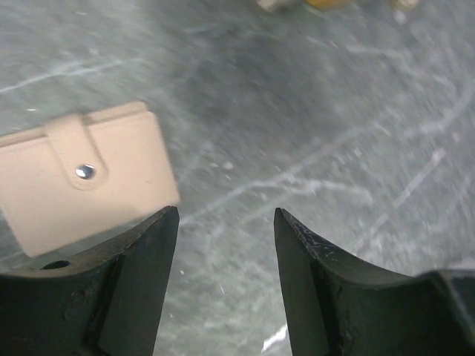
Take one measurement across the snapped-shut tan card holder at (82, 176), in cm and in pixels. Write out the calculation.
Physical span ≈ 8.0 cm
Opposite edges: (63, 117), (102, 231)
Apparent span = √((102 − 63)² + (231 − 117)²) = 120 px
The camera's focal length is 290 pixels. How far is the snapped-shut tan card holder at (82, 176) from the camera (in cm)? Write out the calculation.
Distance = focal length × physical span / apparent span = 290 × 8.0 / 120 = 19.3 cm
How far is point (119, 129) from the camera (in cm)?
18.7
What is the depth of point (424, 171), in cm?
35.5
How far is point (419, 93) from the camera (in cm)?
31.5
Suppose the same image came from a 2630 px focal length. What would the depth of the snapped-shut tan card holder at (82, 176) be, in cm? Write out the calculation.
Distance = focal length × physical span / apparent span = 2630 × 8.0 / 120 = 175.3 cm
